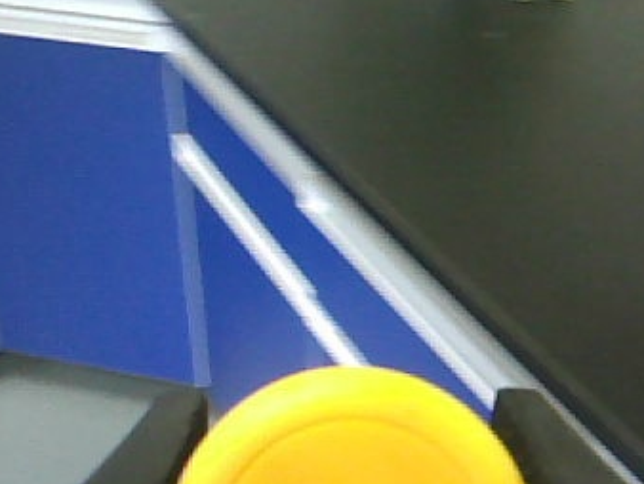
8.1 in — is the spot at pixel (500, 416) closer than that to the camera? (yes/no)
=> Yes
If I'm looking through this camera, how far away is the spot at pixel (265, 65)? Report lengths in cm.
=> That's 90.1 cm.
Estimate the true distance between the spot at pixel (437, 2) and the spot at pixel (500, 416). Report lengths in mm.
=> Around 960 mm.
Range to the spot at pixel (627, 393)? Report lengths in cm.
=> I'd say 52.9 cm.
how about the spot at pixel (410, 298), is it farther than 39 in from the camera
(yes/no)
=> No
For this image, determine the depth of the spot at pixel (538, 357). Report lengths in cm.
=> 55.5 cm, roughly.
